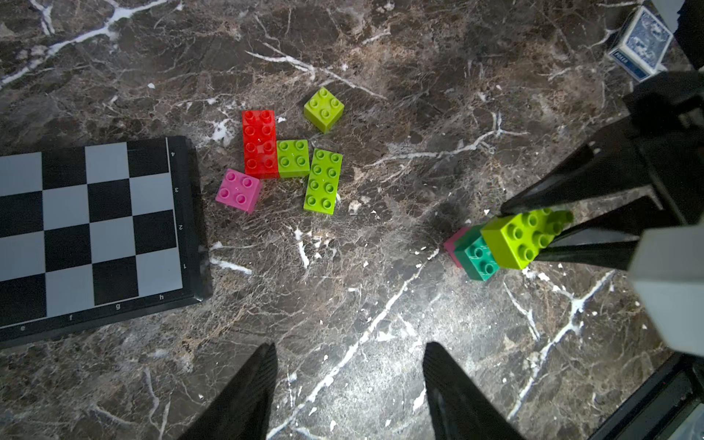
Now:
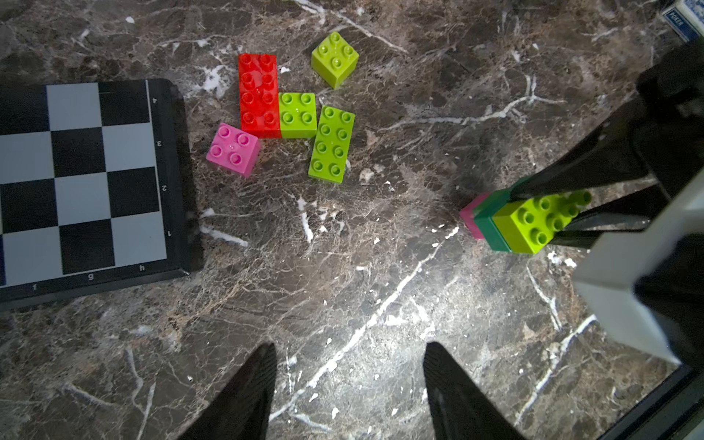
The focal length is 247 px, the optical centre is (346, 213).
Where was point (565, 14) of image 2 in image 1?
[523, 59]
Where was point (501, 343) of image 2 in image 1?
[484, 354]
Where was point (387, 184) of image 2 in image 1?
[373, 213]
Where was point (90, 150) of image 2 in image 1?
[119, 198]
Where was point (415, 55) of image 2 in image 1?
[394, 101]
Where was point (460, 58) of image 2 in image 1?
[433, 101]
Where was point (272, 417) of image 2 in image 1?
[275, 431]
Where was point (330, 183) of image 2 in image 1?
[323, 215]
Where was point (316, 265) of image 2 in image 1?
[312, 288]
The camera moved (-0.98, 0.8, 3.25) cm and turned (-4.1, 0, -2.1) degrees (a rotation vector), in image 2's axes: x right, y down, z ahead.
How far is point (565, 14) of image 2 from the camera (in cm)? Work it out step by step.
Same point in image 1: (523, 59)
Lens distortion: small, but non-square pixels can throw off triangulation
Depth by eye ≈ 29.9 cm
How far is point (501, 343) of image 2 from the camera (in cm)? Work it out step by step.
Same point in image 1: (484, 354)
Lens distortion: small, but non-square pixels can throw off triangulation
Depth by eye ≈ 24.7 cm
